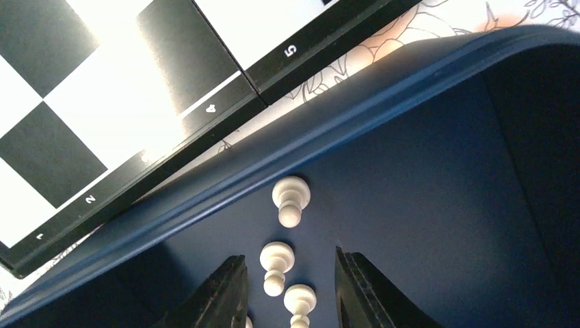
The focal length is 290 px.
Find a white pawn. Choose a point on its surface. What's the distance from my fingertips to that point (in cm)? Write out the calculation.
Where the fingertips would meet: pixel (297, 270), depth ≈ 9.5 cm
White pawn: pixel (276, 255), depth ≈ 13.3 cm
Ahead = object depth - fingertip depth = 13.3 - 9.5 = 3.8 cm
Right of the fingertips ≈ -0.9 cm
Down from the fingertips ≈ 0.6 cm
Distance = sqrt(ahead^2 + right^2 + down^2) = sqrt(3.8^2 + (-0.9)^2 + 0.6^2) = 4.0 cm
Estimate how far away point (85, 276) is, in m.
0.073
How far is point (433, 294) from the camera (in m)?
0.143
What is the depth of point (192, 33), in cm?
9.3
